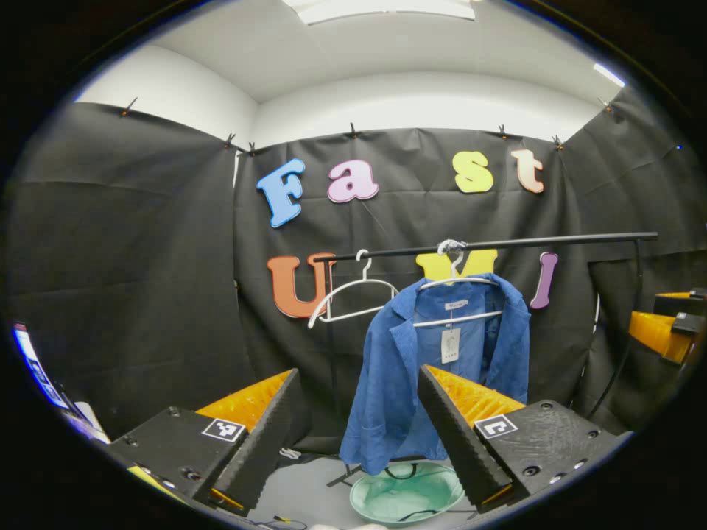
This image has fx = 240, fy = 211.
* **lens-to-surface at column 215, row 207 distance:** 848 mm.
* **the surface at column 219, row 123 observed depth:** 1068 mm.
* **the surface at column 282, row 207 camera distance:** 947 mm.
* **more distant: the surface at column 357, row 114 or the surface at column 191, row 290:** The surface at column 357, row 114.
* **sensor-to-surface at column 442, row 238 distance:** 860 mm.
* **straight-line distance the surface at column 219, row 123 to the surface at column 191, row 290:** 1233 mm.
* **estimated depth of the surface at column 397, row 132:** 899 mm.
